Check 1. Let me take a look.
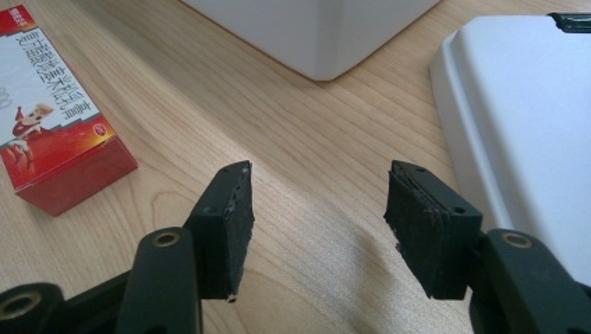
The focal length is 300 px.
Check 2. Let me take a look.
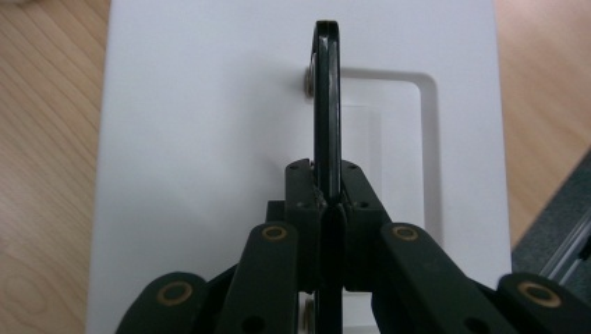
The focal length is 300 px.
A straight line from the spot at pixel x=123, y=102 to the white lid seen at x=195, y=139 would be 0.037 m long.
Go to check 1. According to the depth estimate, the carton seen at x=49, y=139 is 0.123 m from the camera.
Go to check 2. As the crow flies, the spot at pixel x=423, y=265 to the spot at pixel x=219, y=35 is 0.152 m.
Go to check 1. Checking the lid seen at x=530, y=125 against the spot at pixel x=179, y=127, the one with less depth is the lid seen at x=530, y=125.
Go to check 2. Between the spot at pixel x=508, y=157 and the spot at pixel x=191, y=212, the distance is 0.223 m.
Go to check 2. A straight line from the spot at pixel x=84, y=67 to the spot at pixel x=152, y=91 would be 0.065 m long.
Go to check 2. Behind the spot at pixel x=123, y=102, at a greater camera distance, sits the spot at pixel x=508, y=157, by 0.082 m.
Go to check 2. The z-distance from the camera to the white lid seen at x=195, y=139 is 0.150 m.
